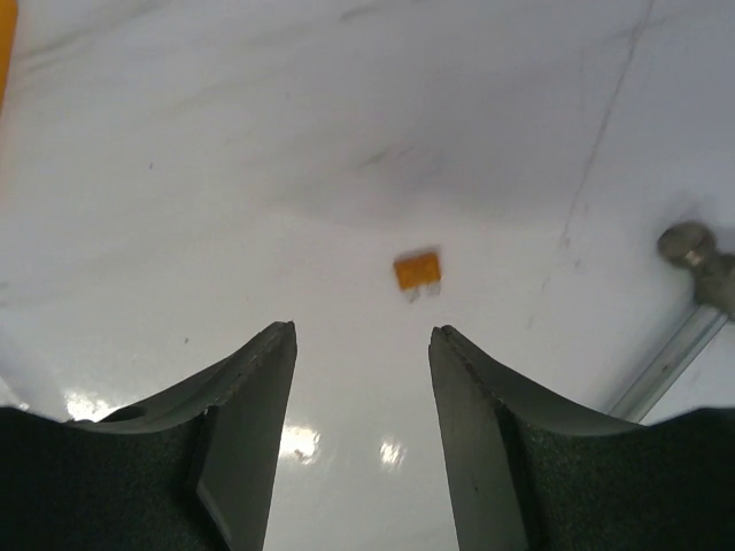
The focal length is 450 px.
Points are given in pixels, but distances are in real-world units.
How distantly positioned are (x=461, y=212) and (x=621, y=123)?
7.4 centimetres

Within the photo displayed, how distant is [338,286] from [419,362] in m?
0.05

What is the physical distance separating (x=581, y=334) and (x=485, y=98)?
115 mm

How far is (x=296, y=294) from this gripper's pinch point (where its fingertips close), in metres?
0.05

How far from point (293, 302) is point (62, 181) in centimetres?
10.2

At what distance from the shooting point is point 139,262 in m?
0.19

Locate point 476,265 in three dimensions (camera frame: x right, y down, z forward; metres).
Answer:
(0.045, -0.005, 0.195)

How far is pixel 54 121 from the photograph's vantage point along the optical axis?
0.17 meters

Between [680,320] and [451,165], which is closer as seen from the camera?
[451,165]

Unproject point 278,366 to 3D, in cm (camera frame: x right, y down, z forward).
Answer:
(-2.4, 2.3, 12.0)

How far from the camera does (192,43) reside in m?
0.16

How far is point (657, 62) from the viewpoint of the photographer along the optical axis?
0.18 meters

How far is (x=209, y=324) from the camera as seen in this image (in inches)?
7.68

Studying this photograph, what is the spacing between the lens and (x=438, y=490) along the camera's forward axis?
227mm

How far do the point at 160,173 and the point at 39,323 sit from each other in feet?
0.28

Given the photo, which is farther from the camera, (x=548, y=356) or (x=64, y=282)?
(x=548, y=356)

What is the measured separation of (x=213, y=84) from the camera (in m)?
0.17

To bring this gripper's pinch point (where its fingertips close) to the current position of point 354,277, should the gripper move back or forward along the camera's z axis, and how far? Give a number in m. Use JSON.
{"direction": "forward", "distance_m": 0.044}

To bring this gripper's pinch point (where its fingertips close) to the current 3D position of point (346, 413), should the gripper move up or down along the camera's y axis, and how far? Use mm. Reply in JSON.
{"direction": "down", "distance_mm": 45}

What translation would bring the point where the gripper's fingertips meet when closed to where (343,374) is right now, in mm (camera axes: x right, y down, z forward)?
(-7, 26, 57)

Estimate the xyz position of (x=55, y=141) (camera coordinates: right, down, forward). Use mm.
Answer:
(-121, -52, 171)

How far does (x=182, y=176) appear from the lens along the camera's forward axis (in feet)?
0.58

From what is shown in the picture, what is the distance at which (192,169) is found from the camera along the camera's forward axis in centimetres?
17.7

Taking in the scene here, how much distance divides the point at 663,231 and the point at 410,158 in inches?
4.58
